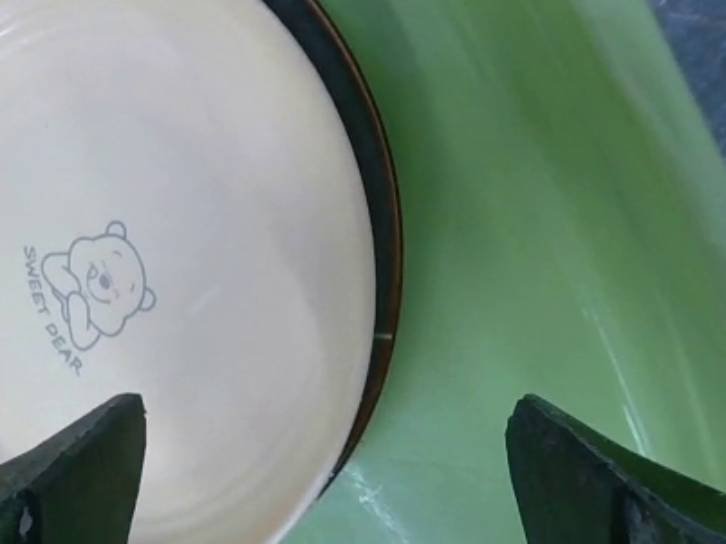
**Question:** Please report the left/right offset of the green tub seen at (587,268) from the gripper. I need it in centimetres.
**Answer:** right: 7.1 centimetres

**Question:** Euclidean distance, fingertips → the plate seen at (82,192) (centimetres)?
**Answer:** ~12.2 centimetres

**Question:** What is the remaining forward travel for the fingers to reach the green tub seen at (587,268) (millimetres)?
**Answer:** ~51 millimetres

